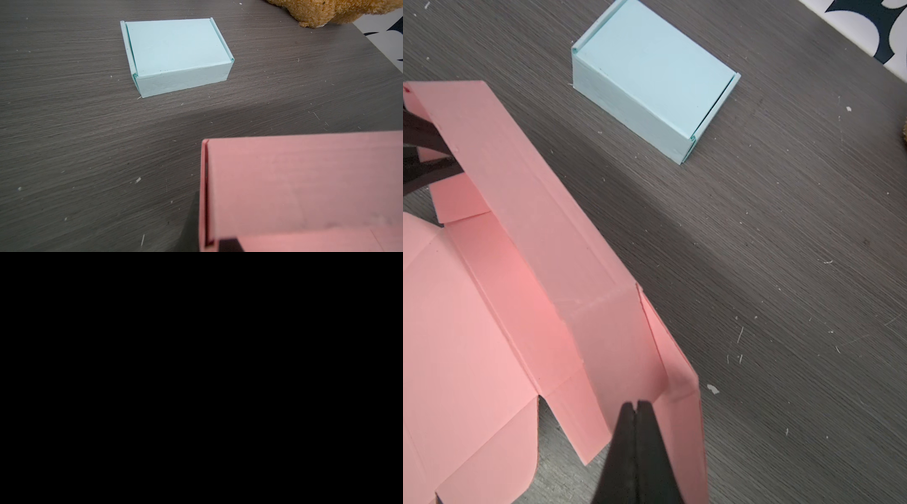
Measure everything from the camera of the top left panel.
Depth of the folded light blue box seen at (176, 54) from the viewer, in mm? From where the picture was taken, the folded light blue box seen at (176, 54) is about 208 mm away.
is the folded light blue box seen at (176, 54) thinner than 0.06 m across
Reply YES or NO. NO
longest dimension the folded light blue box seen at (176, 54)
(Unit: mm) The longest visible dimension of the folded light blue box seen at (176, 54) is 154 mm.
